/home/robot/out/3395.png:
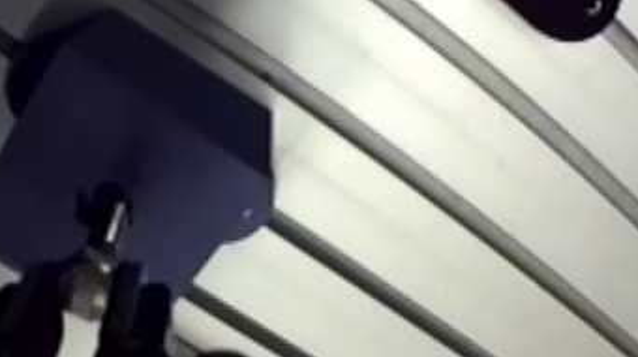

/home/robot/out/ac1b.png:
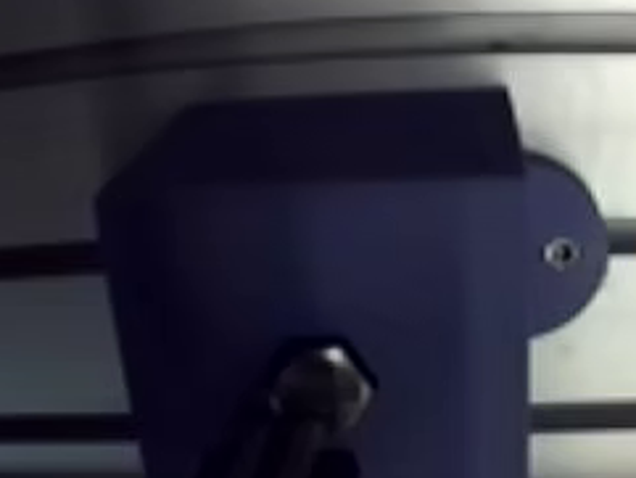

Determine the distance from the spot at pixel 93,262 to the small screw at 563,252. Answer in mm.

119 mm

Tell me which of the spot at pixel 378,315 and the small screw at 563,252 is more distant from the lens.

the small screw at 563,252

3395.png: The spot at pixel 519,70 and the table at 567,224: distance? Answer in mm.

74 mm

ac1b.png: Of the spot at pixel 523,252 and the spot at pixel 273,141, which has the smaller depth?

the spot at pixel 523,252

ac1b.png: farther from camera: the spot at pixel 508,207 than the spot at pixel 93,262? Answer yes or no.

no

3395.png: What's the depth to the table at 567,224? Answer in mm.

304 mm

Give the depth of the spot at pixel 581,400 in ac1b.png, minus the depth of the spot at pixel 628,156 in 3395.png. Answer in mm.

-43 mm

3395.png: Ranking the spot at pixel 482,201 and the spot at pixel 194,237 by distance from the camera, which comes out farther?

the spot at pixel 482,201

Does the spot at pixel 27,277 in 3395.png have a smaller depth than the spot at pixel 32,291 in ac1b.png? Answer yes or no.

yes

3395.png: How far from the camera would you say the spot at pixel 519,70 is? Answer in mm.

278 mm

